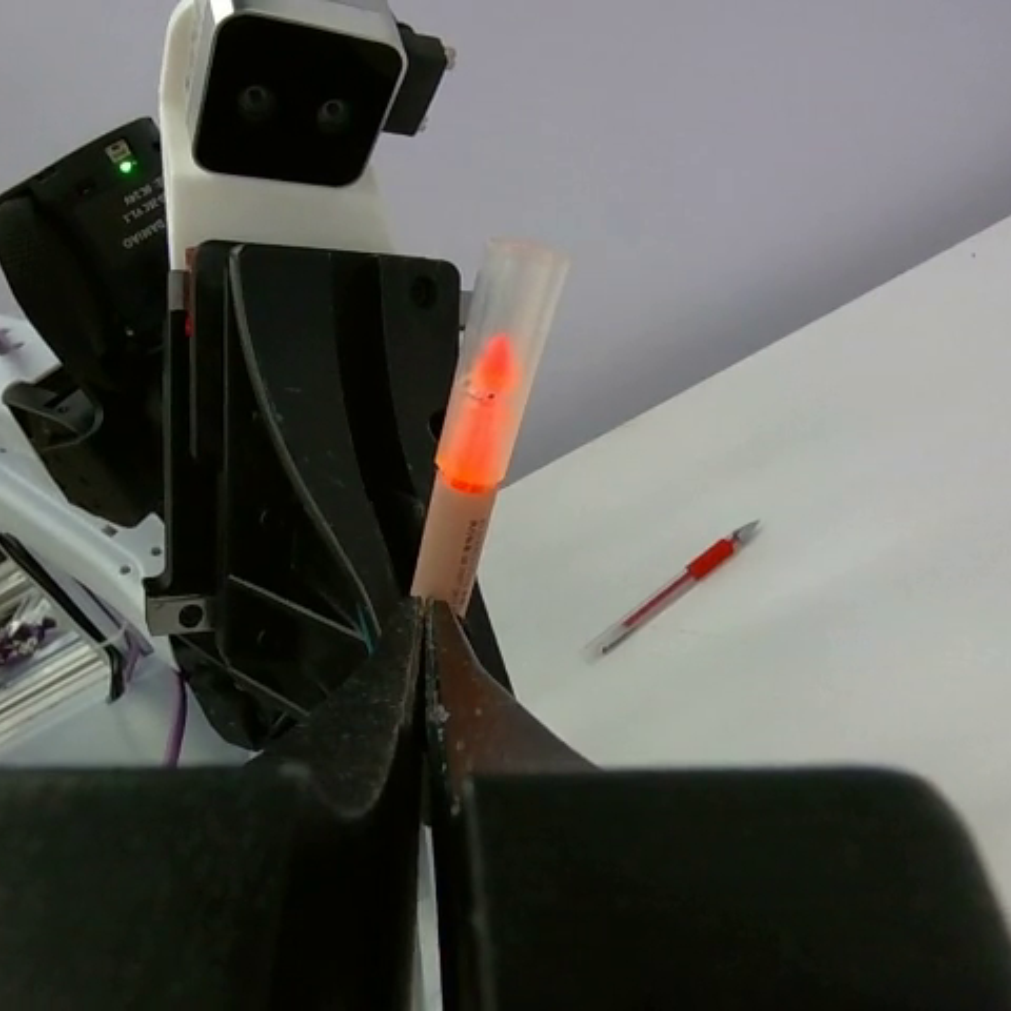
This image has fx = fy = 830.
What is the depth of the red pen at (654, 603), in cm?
51.3
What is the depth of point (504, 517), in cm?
67.1
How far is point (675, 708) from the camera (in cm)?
41.7
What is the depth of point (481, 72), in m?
0.625
